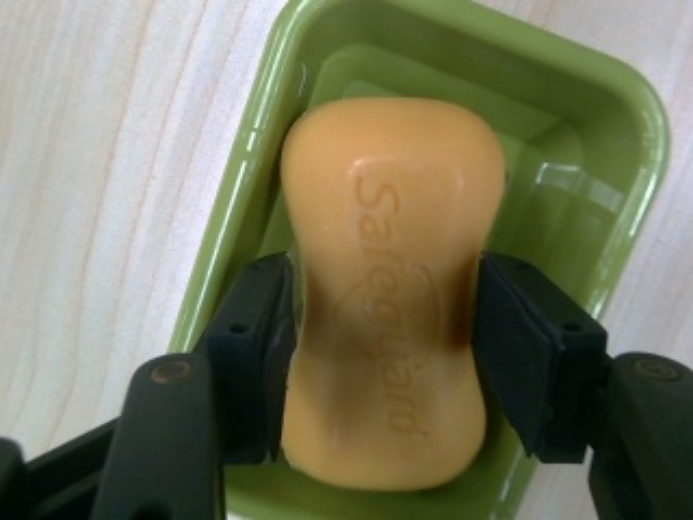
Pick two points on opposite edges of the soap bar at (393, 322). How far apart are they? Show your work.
Physical size ≈ 7.1 cm
Endpoints: (393, 98), (393, 488)
Apparent size = 488 − 98 = 390 px
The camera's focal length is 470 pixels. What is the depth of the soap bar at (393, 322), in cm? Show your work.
Distance from the camera = focal length × physical size / apparent size = 470 × 7.1 / 390 = 8.6 cm
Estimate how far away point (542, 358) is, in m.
0.07
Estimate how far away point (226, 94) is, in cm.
13.2
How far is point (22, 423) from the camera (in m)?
0.14
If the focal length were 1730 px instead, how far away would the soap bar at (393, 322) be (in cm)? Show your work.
Distance from the camera = focal length × physical size / apparent size = 1730 × 7.1 / 390 = 31.5 cm
